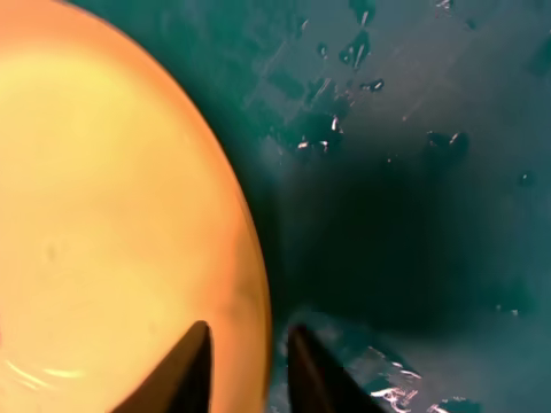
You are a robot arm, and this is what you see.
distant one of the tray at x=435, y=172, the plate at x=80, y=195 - the plate
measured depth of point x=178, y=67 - 115 mm
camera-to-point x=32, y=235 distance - 131 mm
